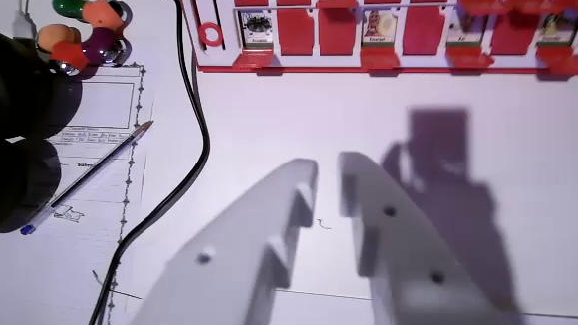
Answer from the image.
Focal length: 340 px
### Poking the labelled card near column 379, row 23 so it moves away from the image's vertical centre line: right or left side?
left

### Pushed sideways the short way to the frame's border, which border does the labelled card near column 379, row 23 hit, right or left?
right

